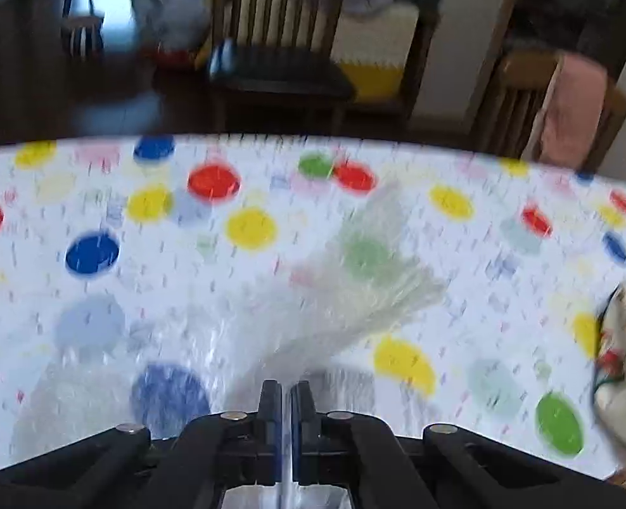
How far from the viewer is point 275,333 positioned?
0.930 feet

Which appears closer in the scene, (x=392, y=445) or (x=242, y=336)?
(x=392, y=445)

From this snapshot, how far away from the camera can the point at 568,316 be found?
13.35 inches

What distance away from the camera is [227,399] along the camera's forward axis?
245mm

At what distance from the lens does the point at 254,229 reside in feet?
1.134

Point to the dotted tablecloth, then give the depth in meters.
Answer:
(37, 262), 0.287 meters

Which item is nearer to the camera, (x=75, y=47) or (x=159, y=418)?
(x=159, y=418)

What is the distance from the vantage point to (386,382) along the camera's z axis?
27.0 centimetres

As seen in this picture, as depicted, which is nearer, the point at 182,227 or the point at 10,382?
the point at 10,382

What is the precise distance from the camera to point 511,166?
1.628 feet

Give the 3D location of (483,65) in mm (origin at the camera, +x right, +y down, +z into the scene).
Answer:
(776, -857, 1933)

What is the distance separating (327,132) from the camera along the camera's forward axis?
4.655 ft

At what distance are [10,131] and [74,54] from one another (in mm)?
876

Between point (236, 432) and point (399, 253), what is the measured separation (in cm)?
27.4

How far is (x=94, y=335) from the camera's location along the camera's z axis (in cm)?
25.7

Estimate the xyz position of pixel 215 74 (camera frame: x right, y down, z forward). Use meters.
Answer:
(-0.279, -0.527, 1.293)

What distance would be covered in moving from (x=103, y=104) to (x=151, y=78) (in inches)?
13.14
